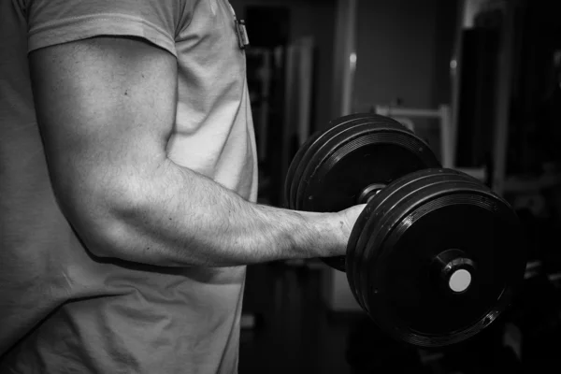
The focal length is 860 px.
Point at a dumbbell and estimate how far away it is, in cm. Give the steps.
Position in the image: (411, 231)
Opposite edges: (318, 132), (496, 319)
Size in pixels = sqrt((496 - 318)^2 + (319 - 132)^2) = 258 px
Physical size ≈ 32.0 cm
Depth = focal length * physical size / size in pixels = 860 * 32.0 / 258 = 106.7 cm
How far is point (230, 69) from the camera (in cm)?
108.5
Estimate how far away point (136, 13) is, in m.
0.890
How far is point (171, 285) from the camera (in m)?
1.071
